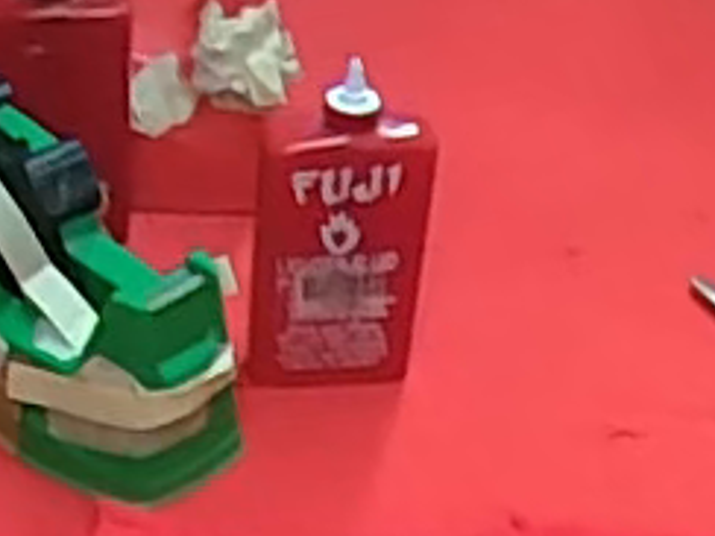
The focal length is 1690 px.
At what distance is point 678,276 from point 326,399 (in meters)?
0.176

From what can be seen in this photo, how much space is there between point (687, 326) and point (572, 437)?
0.286 feet

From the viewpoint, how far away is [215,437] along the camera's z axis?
1.775 ft

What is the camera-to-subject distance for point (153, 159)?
0.650 meters

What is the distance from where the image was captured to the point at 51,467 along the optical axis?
0.545 metres

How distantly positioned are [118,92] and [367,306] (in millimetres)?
129

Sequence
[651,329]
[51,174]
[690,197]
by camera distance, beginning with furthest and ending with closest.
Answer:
[690,197]
[651,329]
[51,174]

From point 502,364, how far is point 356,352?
61mm

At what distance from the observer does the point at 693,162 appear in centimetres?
75.3

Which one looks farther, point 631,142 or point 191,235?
point 631,142

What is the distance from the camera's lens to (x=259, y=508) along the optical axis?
51.2 centimetres

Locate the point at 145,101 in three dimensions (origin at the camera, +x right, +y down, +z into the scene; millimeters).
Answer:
(-82, -64, 647)

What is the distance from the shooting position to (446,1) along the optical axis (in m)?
1.020

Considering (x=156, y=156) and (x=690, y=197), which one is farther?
(x=690, y=197)

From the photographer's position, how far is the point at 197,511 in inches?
20.04

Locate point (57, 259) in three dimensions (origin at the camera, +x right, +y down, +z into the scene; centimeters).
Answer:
(-9.8, -0.3, 54.4)

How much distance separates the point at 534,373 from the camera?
0.609m

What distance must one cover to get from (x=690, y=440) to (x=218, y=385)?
17.0 centimetres

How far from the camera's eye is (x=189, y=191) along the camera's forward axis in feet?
2.159

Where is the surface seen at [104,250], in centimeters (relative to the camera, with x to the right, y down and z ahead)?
(-8.7, -0.6, 57.3)

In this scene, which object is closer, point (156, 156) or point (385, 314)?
point (385, 314)

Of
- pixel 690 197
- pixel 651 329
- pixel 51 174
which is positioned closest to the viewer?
pixel 51 174

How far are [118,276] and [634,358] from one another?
0.632 ft
